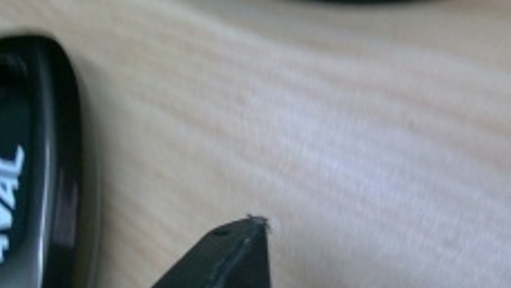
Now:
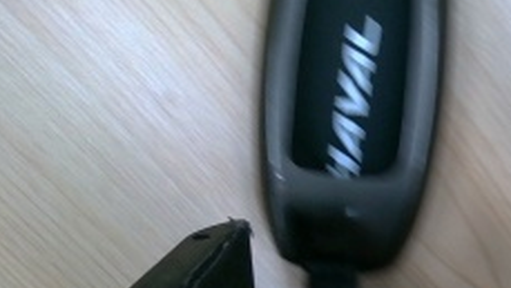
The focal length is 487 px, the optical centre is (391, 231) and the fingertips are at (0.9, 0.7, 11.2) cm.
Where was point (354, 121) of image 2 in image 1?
[2, 234]
